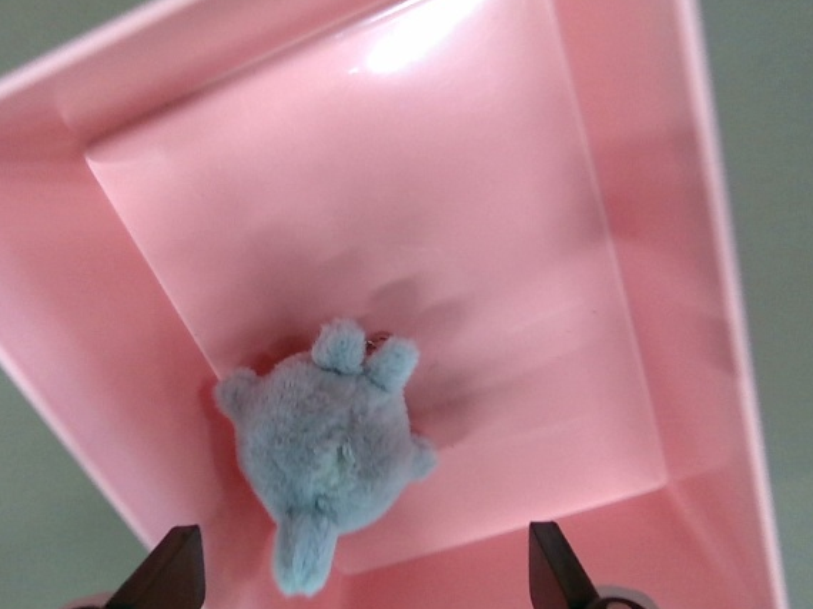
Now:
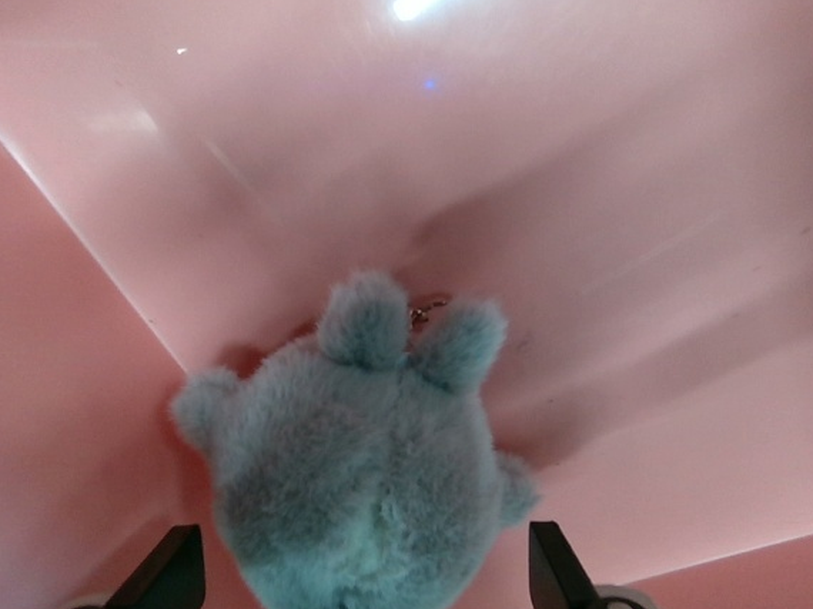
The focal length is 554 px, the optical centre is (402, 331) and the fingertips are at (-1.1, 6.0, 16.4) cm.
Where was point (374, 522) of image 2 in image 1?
[338, 457]
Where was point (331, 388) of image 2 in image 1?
[318, 383]
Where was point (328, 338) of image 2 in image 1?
[318, 355]
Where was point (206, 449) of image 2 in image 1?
[237, 416]
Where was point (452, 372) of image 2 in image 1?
[387, 379]
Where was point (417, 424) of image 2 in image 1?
[365, 406]
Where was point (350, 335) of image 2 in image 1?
[331, 354]
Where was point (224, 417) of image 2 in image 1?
[251, 396]
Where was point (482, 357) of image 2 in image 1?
[404, 371]
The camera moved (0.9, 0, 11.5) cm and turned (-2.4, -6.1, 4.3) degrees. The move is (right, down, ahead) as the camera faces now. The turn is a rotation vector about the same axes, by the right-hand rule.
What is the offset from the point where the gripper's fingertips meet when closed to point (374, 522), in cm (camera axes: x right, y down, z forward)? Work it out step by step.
Match in image 1: (338, 457)
Lens distortion: small
Corrected for the turn = (338, 457) rotated by (2.4, 6.1, -4.3) degrees = (406, 434)
Parallax in y = 434 − 522 = -88 px
Pixels from centre = 434 − 331 = 103 px
Depth = (focal length × move down − pixels from centre × move ahead) ÷ parallax = (554 × 0 − 103 × 11.5) ÷ (-88) = (0 − 1184.5) ÷ (-88) = -1184.5 ÷ (-88) = 13.5 cm
Right of the camera = (x − centre x) × depth ÷ focal length = (374 − 402) × 13.5 ÷ 554 = -0.7 cm
Down from the camera = (y − centre y) × depth ÷ focal length = (522 − 331) × 13.5 ÷ 554 = 4.7 cm
From the fingertips = (right, down, depth) − fingertips = (-0.7, 4.7, 13.5) − (-1.1, 6.0, 16.4) = (0.4, -1.3, -2.9) cm
Would the fingertips close on that exact spot? maybe
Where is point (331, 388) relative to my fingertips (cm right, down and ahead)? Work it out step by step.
Match in image 1: (318, 383)
Lens distortion: small
Corrected for the turn = (318, 383) rotated by (2.4, 6.1, -4.3) degrees = (381, 363)
Parallax in x = 381 − 331 = 50 px
Pixels from centre = 381 − 402 = -21 px
Depth = (focal length × move right − pixels from centre × move ahead) ÷ parallax = (554 × 0.9 − (-21) × 11.5) ÷ 50 = (498.6 − (-241.5)) ÷ 50 = 740.1 ÷ 50 = 14.8 cm
Right of the camera = (x − centre x) × depth ÷ focal length = (331 − 402) × 14.8 ÷ 554 = -1.9 cm
Down from the camera = (y − centre y) × depth ÷ focal length = (388 − 331) × 14.8 ÷ 554 = 1.5 cm
From the fingertips = (right, down, depth) − fingertips = (-1.9, 1.5, 14.8) − (-1.1, 6.0, 16.4) = (-0.8, -4.5, -1.6) cm
Would the fingertips close on that exact spot? no
